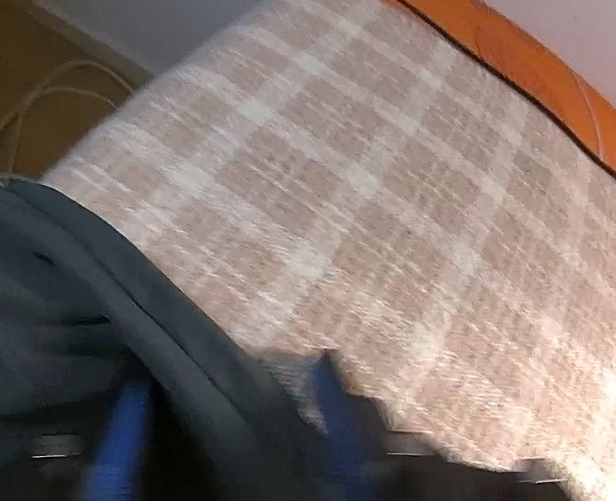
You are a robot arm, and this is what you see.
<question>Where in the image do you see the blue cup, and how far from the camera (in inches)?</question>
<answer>no blue cup in view</answer>
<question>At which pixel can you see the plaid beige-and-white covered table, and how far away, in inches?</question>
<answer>(386, 214), 6.0 inches</answer>
